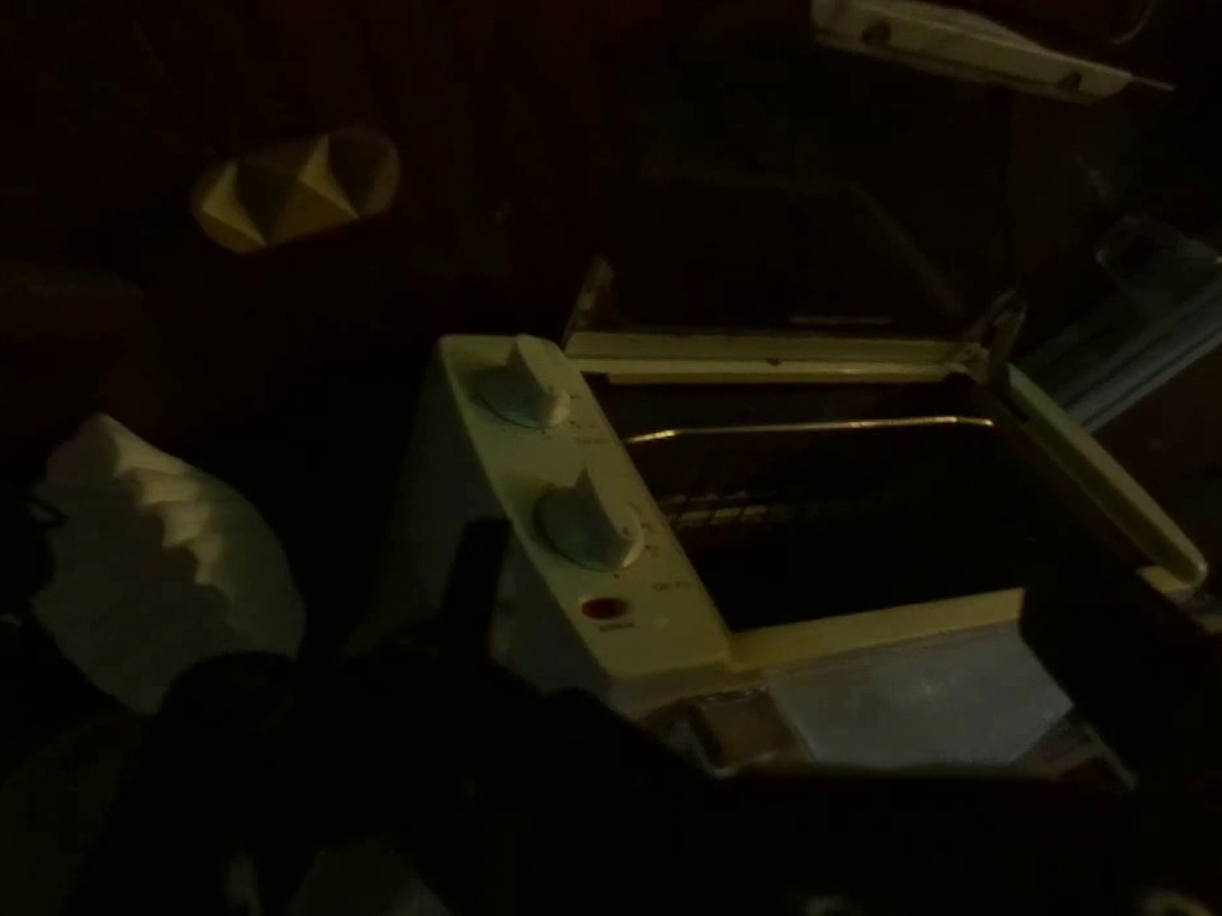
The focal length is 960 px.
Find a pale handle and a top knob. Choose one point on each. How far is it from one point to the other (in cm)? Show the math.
Pale handle: at (969, 43), depth ≈ 38.4 cm
Top knob: at (536, 392), depth ≈ 38.6 cm
Difference in the image plane ≈ 22.4 cm
Depth difference = 38.6 - 38.4 = 0.2 cm
Distance = √(difference in the image plane² + depth difference²) = √(22.4² + 0.2²) = 22.4 cm
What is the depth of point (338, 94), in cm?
34.3
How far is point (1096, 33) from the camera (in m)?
0.46
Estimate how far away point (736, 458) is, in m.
0.53
